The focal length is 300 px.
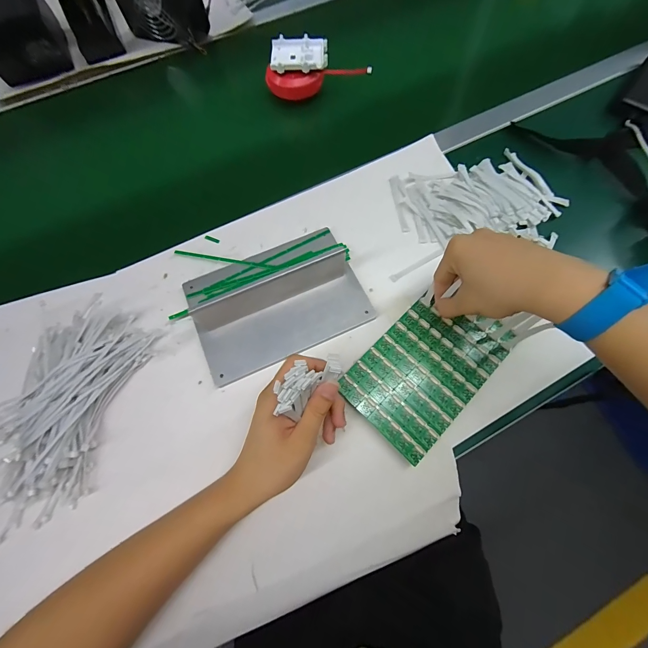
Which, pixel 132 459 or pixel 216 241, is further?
pixel 216 241

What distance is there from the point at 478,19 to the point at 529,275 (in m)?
1.012

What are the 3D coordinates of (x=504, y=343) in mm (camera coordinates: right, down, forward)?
(202, 21, 340)

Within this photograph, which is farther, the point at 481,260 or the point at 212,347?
the point at 212,347

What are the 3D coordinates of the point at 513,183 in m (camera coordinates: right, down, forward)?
(0.264, -0.195, 0.423)

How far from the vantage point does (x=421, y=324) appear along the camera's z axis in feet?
1.146

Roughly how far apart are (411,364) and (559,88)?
0.561 meters

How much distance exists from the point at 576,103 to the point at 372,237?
428mm

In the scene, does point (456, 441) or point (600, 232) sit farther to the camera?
point (600, 232)

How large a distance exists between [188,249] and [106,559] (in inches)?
12.86

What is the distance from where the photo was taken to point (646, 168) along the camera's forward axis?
0.419m

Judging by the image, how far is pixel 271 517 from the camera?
0.294 metres

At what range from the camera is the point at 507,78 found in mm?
1170

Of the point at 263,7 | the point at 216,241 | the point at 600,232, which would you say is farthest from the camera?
the point at 263,7

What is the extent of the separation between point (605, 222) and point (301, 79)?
51.7 centimetres

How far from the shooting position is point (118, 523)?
0.306m

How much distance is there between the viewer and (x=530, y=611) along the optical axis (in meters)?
1.093

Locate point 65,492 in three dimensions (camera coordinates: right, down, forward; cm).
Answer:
(-25.5, 16.6, 29.9)

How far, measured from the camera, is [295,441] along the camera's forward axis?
264mm

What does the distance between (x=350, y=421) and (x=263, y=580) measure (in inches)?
6.37

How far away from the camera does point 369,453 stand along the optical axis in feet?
1.043

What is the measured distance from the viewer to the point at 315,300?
0.363m

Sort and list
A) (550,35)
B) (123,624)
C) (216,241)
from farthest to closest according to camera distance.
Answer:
1. (550,35)
2. (216,241)
3. (123,624)
